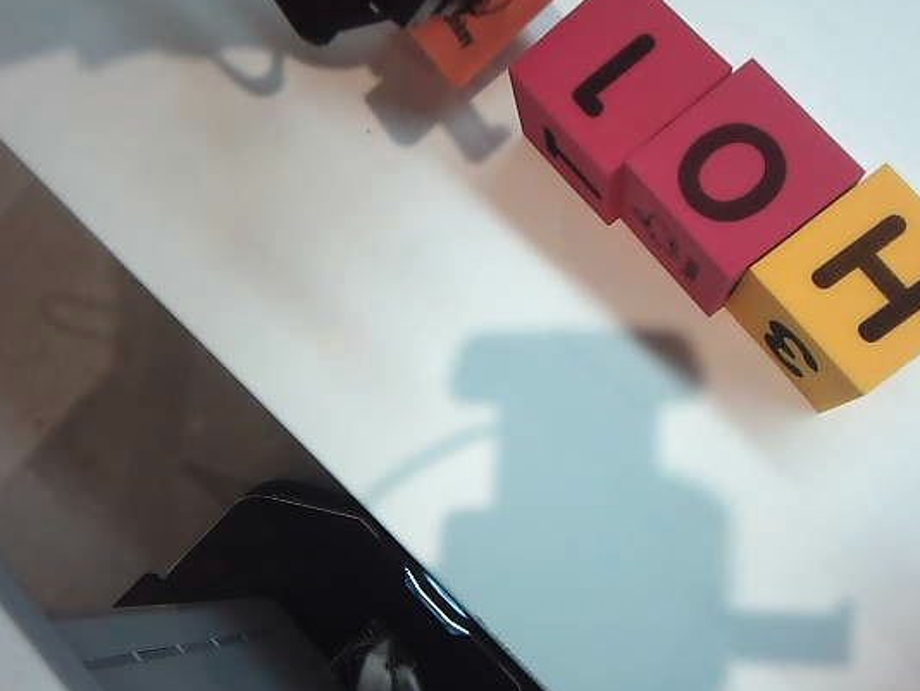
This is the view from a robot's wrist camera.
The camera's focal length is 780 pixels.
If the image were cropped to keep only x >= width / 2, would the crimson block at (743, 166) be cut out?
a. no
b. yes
a
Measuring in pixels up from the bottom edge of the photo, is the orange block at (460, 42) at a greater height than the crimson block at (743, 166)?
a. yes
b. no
a
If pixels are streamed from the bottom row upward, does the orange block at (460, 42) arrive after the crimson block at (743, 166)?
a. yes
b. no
a
